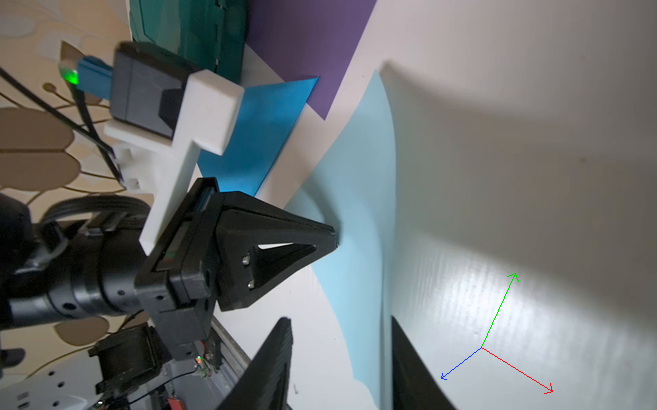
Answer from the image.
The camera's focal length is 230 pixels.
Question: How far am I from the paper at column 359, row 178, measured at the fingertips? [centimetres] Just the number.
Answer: 8.8

